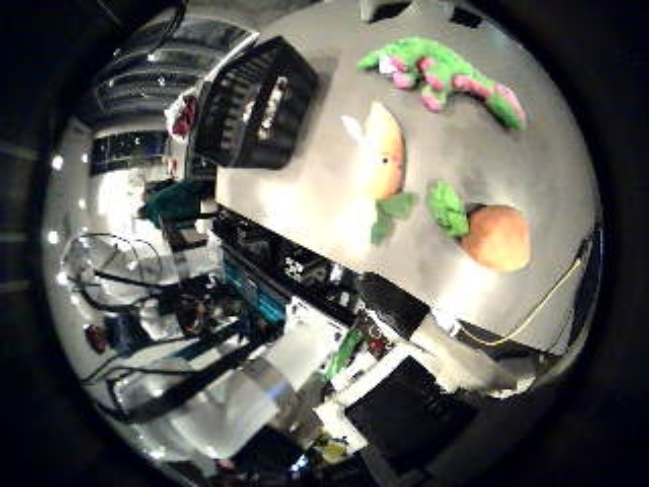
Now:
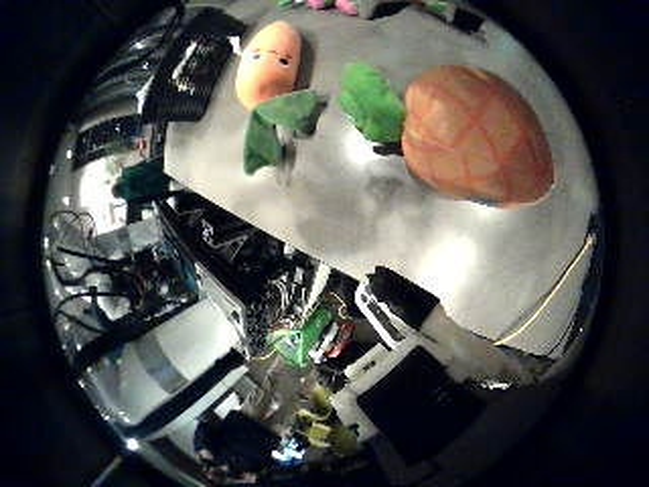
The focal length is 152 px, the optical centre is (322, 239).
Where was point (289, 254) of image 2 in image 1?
[335, 280]
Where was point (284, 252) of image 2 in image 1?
[331, 279]
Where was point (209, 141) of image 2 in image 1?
[298, 193]
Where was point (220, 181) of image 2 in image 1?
[315, 231]
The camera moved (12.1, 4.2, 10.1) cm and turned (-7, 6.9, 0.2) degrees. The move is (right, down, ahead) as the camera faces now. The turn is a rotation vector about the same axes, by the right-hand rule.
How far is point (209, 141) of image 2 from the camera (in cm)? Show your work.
Match in image 1: (298, 193)
Lens distortion: too large to triangulate
Depth ≈ 20.9 cm
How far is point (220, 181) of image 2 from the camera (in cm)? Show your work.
Match in image 1: (315, 231)
Lens distortion: too large to triangulate
Depth ≈ 22.1 cm
